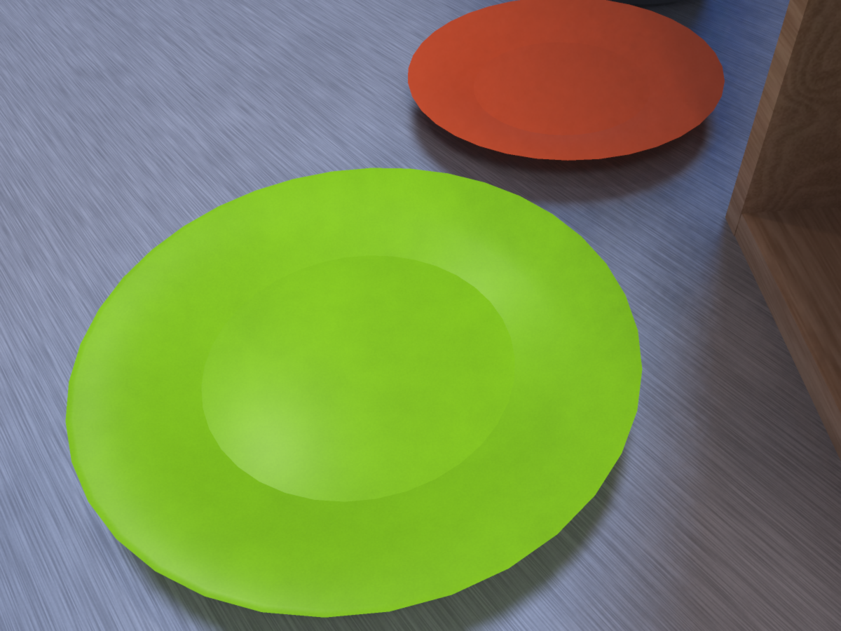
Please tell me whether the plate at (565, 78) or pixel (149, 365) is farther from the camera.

The plate at (565, 78)

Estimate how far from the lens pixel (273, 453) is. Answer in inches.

13.2 in

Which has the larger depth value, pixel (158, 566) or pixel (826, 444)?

Pixel (826, 444)

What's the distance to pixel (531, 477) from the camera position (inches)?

12.1 in

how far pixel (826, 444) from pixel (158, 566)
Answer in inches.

10.8 in

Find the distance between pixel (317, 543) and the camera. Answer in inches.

11.7 in

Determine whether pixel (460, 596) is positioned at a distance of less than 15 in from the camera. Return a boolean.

True

